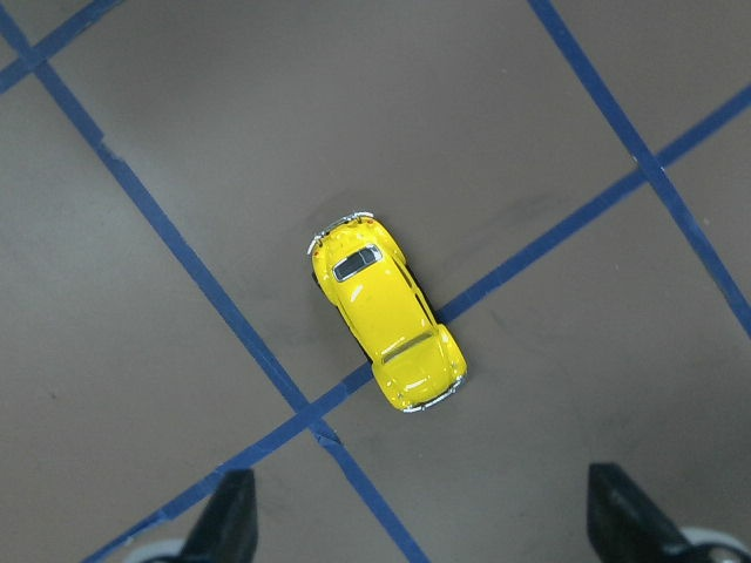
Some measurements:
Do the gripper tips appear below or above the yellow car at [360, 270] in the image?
below
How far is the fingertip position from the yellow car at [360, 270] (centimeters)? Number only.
13.5
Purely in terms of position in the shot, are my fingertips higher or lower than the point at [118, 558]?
higher
